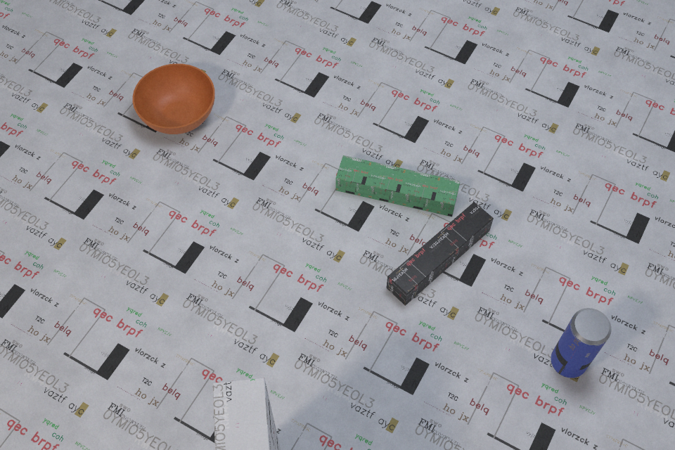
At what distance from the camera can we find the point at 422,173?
1.362 m

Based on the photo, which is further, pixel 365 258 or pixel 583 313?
pixel 365 258

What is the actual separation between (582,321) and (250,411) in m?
0.485

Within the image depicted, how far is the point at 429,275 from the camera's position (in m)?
1.273

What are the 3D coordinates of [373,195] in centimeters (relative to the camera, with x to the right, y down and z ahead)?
(5.7, -4.7, 137.4)

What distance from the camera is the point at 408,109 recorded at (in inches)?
58.01

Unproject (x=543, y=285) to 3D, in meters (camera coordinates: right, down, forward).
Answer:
(0.314, 0.093, 1.305)

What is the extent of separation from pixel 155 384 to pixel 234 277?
20.1cm

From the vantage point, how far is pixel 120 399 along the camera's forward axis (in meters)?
1.218

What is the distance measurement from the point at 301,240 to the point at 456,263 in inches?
9.65

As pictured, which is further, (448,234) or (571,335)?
(448,234)

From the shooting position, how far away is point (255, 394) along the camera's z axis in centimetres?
89.6

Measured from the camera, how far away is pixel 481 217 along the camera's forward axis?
51.85 inches

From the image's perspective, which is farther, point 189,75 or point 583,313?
point 189,75

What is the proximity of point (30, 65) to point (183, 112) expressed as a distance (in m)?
0.304

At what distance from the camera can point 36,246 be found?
4.401 feet

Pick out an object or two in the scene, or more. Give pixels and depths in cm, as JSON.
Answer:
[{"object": "can", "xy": [581, 342], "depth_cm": 112.4}]

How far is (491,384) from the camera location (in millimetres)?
1227
